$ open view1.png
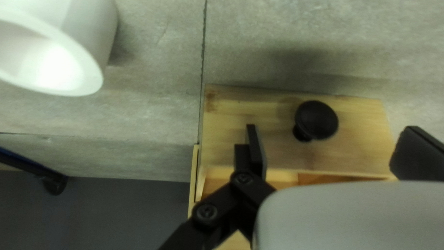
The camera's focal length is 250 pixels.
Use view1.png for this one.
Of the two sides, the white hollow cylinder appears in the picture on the left.
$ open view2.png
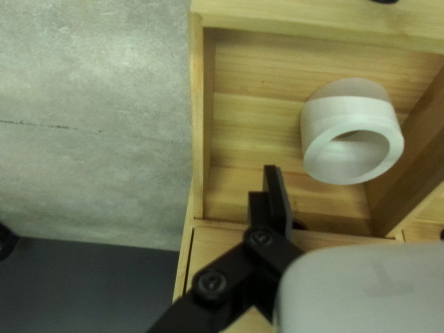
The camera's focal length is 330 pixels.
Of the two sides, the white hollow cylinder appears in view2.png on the right.
